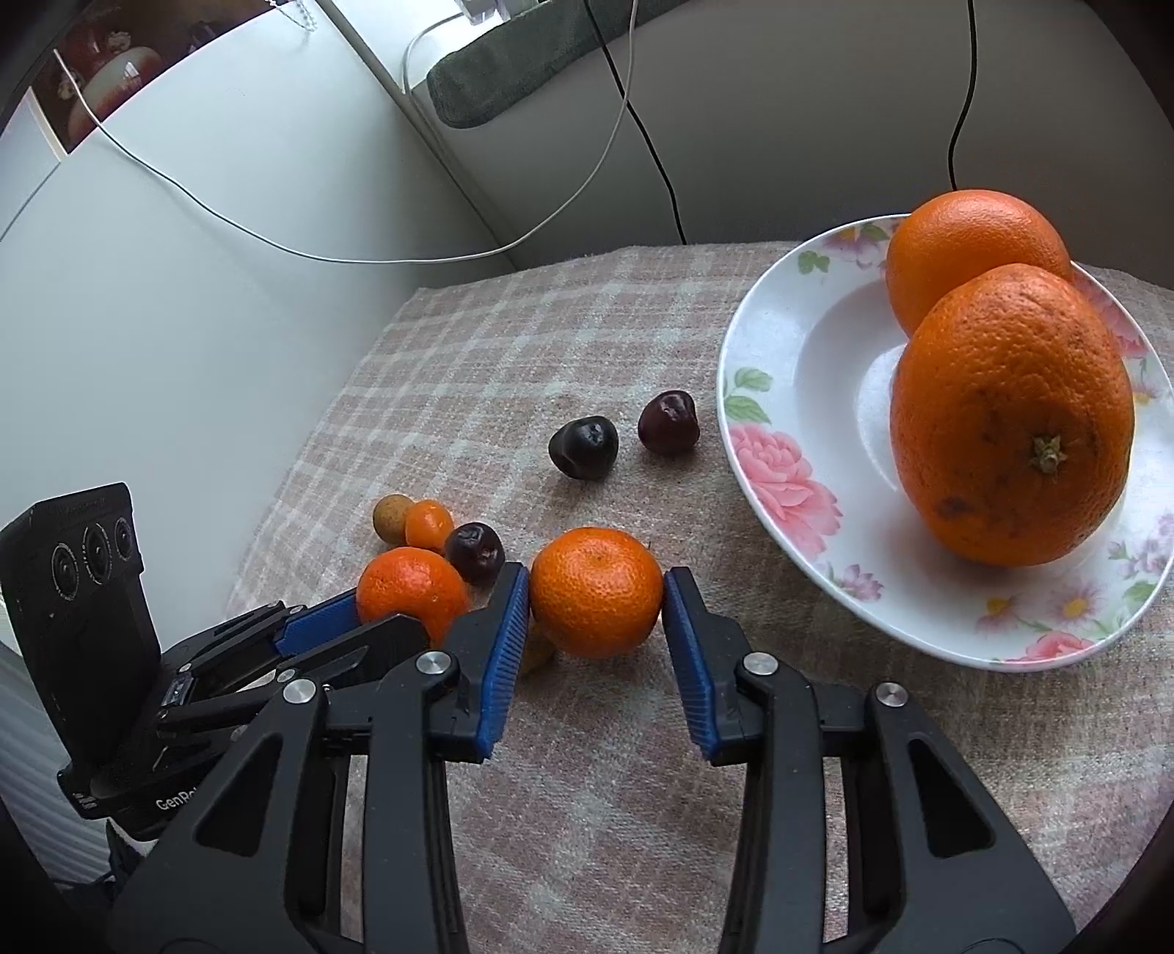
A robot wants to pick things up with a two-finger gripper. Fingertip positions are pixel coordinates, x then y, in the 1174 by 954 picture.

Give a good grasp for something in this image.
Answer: [[591, 405], [595, 524]]

